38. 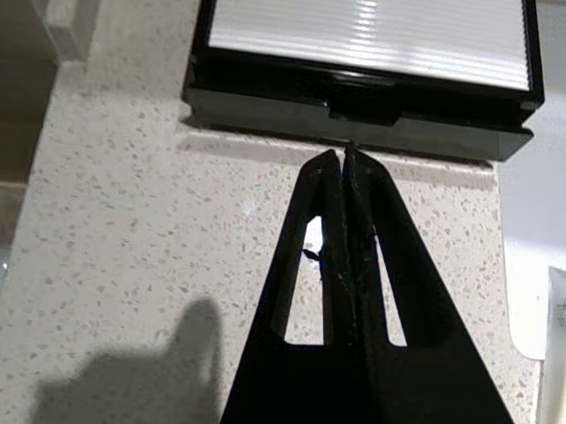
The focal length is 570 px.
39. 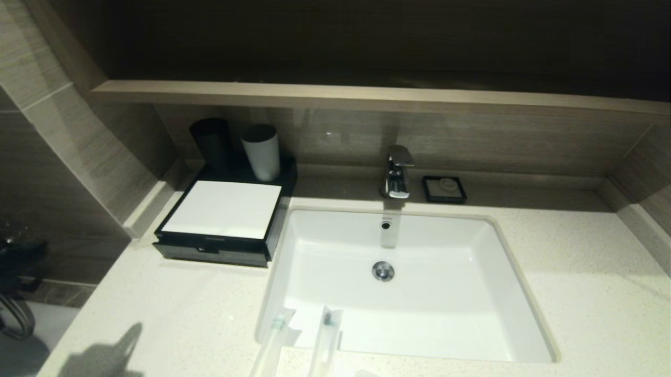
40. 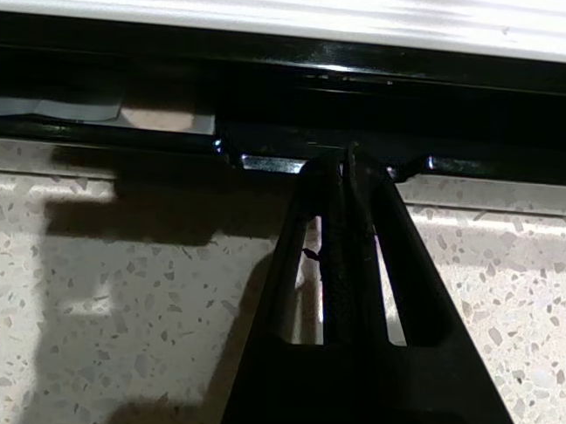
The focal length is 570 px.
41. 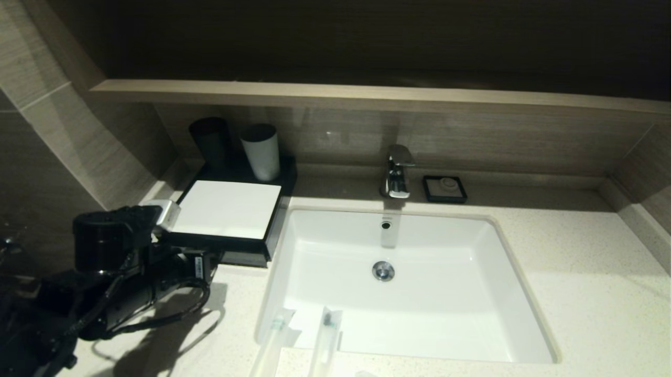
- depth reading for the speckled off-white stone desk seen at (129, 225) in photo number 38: 36.2 centimetres
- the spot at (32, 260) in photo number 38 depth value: 35.0 centimetres
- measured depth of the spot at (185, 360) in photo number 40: 17.0 centimetres
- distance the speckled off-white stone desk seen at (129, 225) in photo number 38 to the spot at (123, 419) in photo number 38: 11.6 centimetres
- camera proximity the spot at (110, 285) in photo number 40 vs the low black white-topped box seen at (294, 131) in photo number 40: the low black white-topped box seen at (294, 131) in photo number 40
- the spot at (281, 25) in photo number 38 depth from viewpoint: 34.3 centimetres
